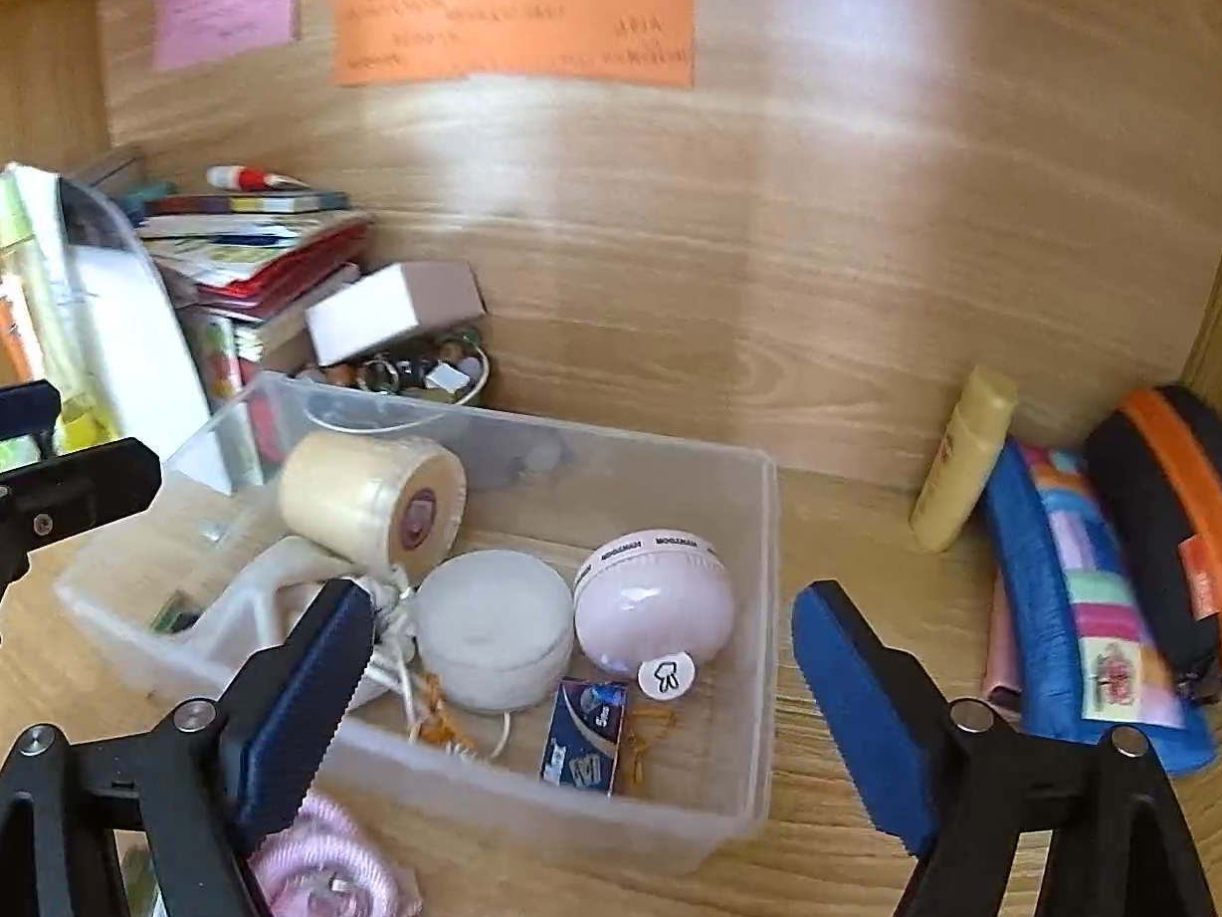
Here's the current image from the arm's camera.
Planning a pinch grasp: is the pink round gadget at 654,605 narrower than the 8 cm finger gap? Write 1 for yes and 0 for no.

1

From this vantage point, how far off is the blue pouch at 1077,615?

about 18.0 cm

Q: distance between the small blue box at 584,740 and the white round tub at 490,635?

about 5.3 cm

